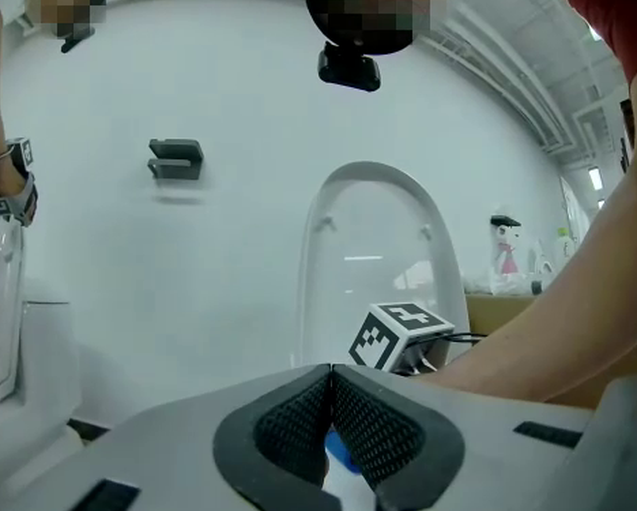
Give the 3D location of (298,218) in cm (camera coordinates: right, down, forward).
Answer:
(-7.2, -13.5, 74.0)

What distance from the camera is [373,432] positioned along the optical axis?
0.067m

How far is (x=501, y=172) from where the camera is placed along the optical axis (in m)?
1.250

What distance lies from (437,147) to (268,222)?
41.25 inches

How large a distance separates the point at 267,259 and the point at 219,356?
14.74 inches

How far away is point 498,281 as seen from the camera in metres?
0.536

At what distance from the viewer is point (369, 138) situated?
871 millimetres

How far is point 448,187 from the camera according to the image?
3.277 ft

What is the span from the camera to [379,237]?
47.8 cm

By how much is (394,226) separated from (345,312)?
0.813ft

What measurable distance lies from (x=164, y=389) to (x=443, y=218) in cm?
104.8

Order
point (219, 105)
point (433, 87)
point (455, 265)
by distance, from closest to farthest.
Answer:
point (455, 265), point (219, 105), point (433, 87)

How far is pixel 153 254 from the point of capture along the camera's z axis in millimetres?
595

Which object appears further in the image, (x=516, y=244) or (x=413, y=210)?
(x=516, y=244)

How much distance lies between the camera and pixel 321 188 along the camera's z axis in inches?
17.44

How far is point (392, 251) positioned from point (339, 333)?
23.1cm

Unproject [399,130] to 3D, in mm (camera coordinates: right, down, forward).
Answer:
(414, -660, 935)

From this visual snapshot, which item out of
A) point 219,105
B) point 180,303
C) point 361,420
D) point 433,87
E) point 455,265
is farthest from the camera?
point 433,87

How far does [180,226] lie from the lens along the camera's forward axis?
0.629 metres

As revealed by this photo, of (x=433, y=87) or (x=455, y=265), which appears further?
(x=433, y=87)

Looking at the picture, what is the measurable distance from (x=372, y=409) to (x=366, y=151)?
0.969 meters

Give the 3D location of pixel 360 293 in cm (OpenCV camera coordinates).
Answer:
(9.0, 8.3, 43.2)

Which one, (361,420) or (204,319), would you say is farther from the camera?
(204,319)
